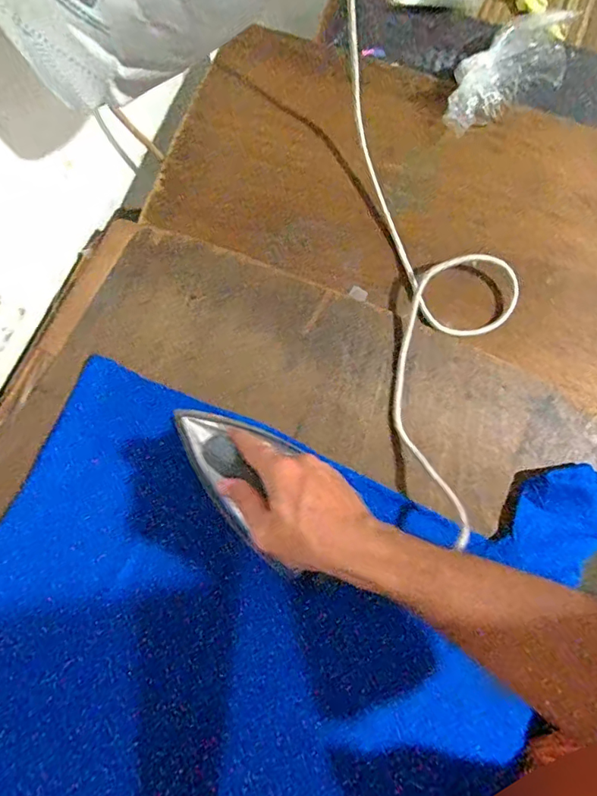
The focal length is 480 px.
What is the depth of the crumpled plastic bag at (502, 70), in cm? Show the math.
Edges: (448, 123), (575, 13)
Real size ≈ 19.8 cm
Apparent size = √((575 - 448)² + (123 - 13)²) = 168 px
Depth = focal length × real size / apparent size = 480 × 19.8 / 168 = 56.6 cm
